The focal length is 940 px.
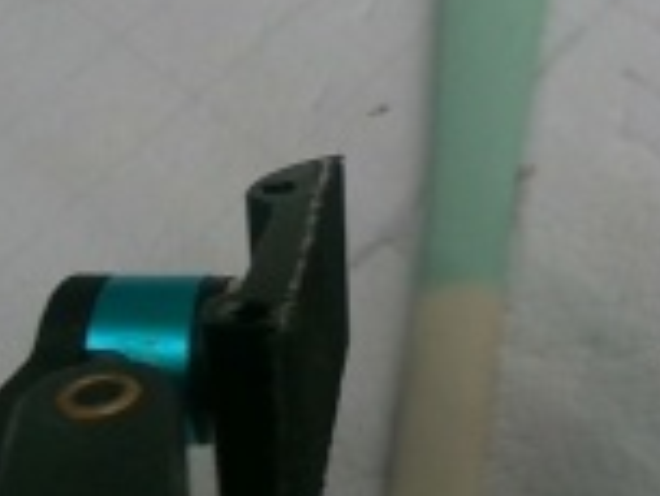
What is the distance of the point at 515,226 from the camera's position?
0.13 meters

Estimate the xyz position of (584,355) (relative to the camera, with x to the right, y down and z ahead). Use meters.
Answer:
(0.032, 0.014, 0.117)

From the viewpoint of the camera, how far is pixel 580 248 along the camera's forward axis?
0.12 meters

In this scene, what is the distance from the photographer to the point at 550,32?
0.471ft

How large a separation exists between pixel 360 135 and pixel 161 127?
0.101 ft

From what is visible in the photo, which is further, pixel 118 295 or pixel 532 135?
pixel 532 135

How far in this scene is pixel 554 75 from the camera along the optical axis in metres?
0.14

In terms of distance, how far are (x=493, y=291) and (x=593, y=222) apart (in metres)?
0.02

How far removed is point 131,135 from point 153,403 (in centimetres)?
8.3

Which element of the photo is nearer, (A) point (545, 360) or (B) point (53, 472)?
(B) point (53, 472)

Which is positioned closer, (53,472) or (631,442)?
(53,472)

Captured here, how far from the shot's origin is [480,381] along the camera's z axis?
0.12 metres

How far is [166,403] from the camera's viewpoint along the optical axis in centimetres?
6.9

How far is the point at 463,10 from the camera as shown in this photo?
14.4cm

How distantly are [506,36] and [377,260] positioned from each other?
0.04 m

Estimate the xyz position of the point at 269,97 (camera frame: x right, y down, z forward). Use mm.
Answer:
(-9, -23, 145)

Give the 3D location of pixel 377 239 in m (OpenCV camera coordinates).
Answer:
(0.007, -0.001, 0.130)

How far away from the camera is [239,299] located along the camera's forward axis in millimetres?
74

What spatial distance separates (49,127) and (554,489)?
0.09 meters

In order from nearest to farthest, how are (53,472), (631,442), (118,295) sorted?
(53,472), (118,295), (631,442)

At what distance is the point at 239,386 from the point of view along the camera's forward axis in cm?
7.1

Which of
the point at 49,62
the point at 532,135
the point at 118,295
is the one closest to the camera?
the point at 118,295

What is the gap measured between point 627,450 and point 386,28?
0.07 m
